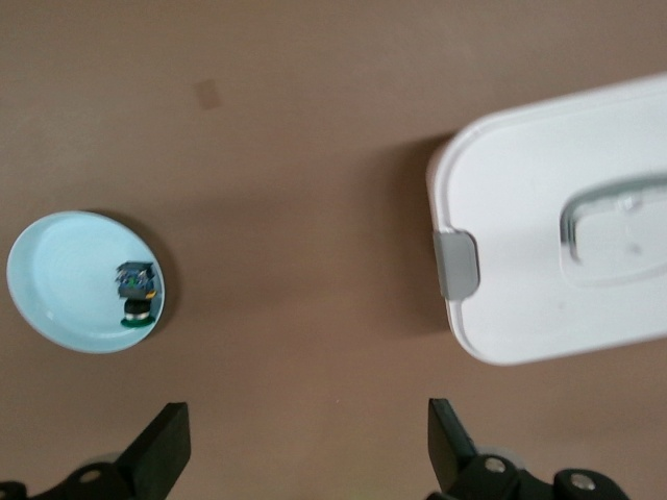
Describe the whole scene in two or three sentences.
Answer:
A brown surface is seen from above, with a round light blue dish on the left holding a small dark object with a green base. On the right is a white container with a grey clip and a handle on its lid, partly cut off by the edge of the photo. Two black gripper fingers reach in from the bottom.
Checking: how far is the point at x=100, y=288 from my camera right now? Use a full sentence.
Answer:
The image puts the point at x=100, y=288 at a depth of 20.1 in.
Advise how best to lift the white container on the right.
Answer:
By the handle, with the lid clipped shut
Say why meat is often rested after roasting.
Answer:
So it keeps its juices
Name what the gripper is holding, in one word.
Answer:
Nothing
